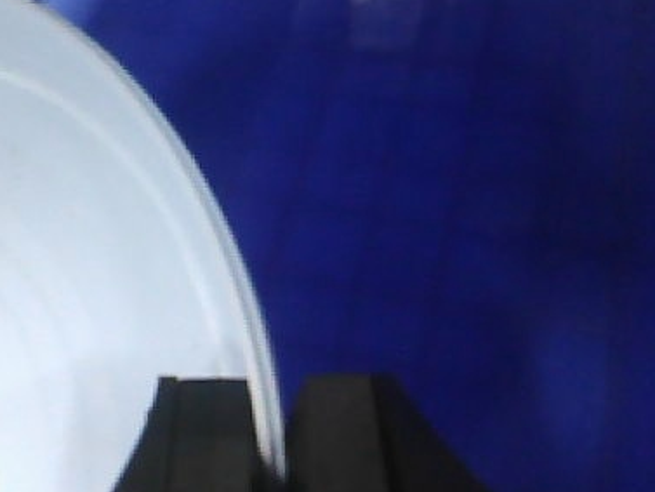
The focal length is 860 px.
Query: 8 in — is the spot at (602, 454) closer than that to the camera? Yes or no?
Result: no
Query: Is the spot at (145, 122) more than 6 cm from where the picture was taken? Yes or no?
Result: yes
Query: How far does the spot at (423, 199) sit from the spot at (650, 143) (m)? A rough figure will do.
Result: roughly 0.09 m
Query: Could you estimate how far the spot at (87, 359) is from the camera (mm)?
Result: roughly 145 mm
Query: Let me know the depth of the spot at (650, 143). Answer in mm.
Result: roughly 332 mm
